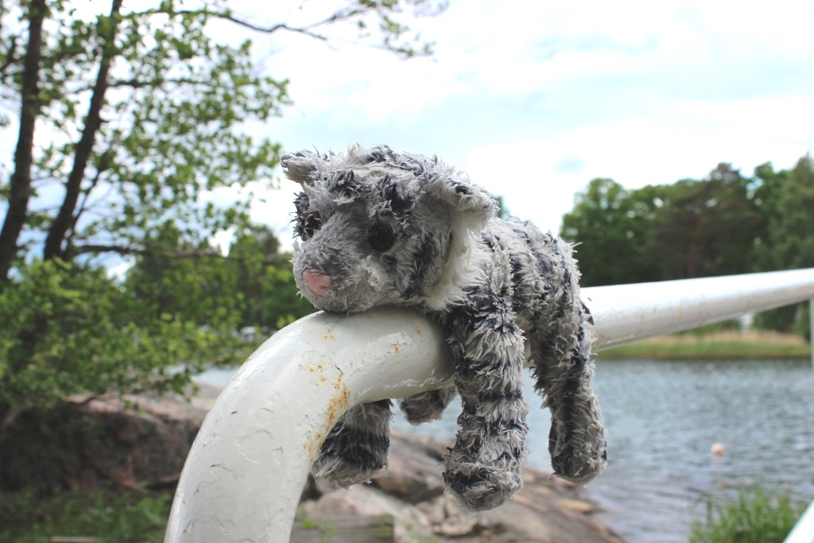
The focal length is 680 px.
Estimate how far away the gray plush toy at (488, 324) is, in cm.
61.4
